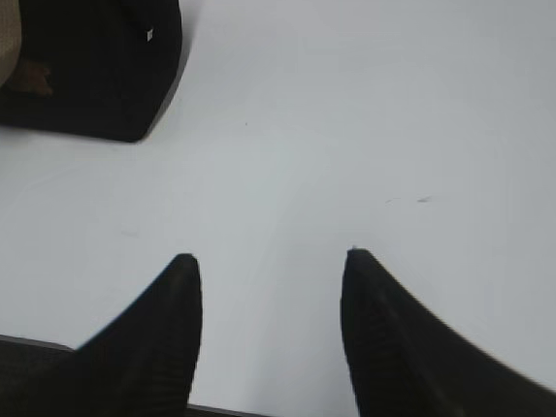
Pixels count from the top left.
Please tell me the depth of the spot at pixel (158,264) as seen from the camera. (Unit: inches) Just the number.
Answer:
14.1
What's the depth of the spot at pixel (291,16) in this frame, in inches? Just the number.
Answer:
19.2
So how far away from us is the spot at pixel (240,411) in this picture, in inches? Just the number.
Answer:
12.2
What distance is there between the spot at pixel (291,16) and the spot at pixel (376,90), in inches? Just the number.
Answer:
5.0
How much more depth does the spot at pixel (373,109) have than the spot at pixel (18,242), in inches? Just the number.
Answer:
2.4
